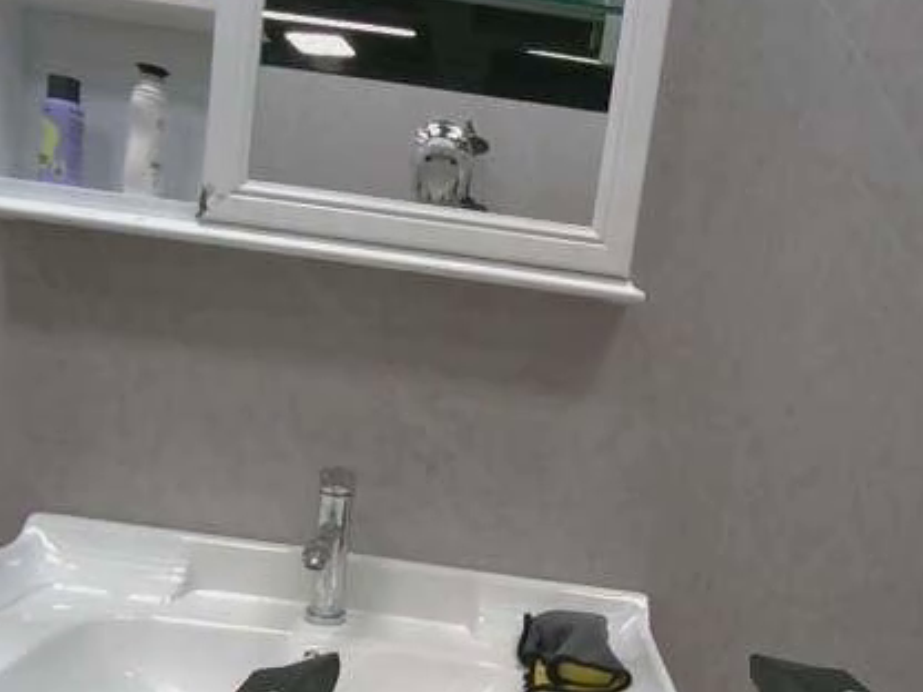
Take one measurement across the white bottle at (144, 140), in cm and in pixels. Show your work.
Physical size ≈ 13.5 cm
Edges: (140, 194), (151, 66)
Apparent size = √((151 - 140)² + (194 - 66)²) = 128 px
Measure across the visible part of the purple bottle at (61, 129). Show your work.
Physical size ≈ 11.2 cm
Edges: (61, 76), (61, 182)
Apparent size = 182 - 76 = 106 px
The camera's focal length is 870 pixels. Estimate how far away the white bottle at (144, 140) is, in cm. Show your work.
Depth = focal length · physical size / apparent size = 870 · 13.5 / 128 = 91.8 cm
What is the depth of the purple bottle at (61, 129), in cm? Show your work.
Depth = focal length · physical size / apparent size = 870 · 11.2 / 106 = 91.9 cm
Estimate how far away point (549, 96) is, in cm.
90.2
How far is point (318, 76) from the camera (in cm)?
89.8
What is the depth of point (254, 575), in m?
1.05
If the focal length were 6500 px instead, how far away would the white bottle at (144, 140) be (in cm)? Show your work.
Depth = focal length · physical size / apparent size = 6500 · 13.5 / 128 = 685.5 cm
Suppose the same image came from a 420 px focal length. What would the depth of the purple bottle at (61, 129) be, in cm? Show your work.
Depth = focal length · physical size / apparent size = 420 · 11.2 / 106 = 44.4 cm
